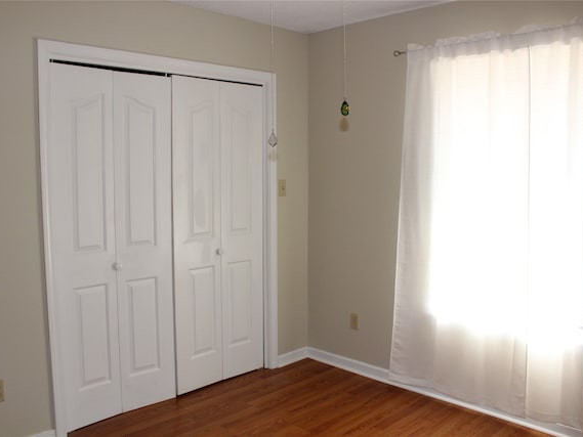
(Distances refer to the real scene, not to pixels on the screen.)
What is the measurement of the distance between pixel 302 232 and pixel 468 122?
155 cm

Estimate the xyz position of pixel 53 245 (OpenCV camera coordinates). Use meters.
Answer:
(-1.27, 0.14, 2.99)

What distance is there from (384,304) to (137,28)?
7.75 feet

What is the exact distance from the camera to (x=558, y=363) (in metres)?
3.00

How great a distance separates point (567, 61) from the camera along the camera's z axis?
2.87 meters

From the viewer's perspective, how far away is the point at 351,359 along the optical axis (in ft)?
13.4

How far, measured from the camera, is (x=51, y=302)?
295cm

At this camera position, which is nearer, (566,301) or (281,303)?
(566,301)

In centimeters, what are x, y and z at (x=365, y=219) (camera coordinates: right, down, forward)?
(51, 1, 392)

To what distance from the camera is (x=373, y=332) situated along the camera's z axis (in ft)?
12.9

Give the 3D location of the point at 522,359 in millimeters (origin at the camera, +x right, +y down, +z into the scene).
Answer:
(1272, 780, 3115)

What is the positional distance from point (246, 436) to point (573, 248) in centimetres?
201

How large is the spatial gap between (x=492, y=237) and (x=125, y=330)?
2.20 m

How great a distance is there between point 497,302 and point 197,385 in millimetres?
1962

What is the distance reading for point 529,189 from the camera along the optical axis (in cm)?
303

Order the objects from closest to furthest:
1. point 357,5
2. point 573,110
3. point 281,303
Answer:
point 573,110
point 357,5
point 281,303

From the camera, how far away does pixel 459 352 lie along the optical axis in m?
3.40

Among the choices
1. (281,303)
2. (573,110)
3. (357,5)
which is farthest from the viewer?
(281,303)

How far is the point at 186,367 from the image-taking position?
3.64 meters

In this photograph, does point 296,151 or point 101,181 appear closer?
point 101,181

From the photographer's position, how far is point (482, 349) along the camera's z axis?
3289 millimetres

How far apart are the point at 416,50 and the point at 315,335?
87.0 inches
